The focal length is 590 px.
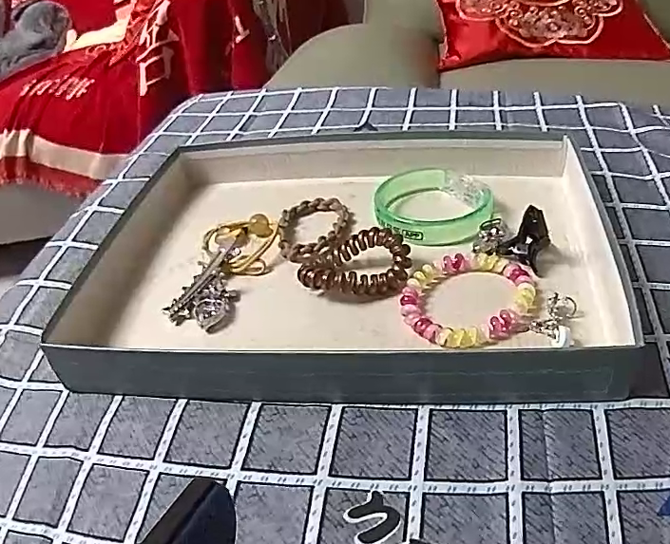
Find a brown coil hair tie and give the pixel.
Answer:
[353, 265]

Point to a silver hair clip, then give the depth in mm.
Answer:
(202, 293), 329 mm

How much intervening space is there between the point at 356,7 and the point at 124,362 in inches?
64.40

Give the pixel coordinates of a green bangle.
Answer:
(435, 208)

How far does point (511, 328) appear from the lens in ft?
0.90

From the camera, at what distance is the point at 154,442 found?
0.26 metres

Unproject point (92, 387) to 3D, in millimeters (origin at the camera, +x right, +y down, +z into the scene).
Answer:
(-129, 56, 284)

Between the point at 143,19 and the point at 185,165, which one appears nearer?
the point at 185,165

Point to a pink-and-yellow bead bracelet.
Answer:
(467, 303)

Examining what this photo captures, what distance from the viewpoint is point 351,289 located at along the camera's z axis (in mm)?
303

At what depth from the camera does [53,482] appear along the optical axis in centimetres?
24.6

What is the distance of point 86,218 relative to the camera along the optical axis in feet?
1.41

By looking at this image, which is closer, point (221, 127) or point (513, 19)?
point (221, 127)

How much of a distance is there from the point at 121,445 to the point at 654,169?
397mm

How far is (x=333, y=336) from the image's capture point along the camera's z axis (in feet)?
0.95

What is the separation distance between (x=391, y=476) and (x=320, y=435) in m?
0.04

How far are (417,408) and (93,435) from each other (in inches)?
6.33

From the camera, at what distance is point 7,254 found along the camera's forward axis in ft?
4.93

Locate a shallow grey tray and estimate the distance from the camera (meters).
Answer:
(343, 374), 0.245 meters

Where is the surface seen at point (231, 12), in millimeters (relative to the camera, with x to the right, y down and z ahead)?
(-196, -438, 926)

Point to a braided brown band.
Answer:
[316,227]

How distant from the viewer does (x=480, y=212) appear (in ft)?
1.10

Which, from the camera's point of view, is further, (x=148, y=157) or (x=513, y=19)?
(x=513, y=19)
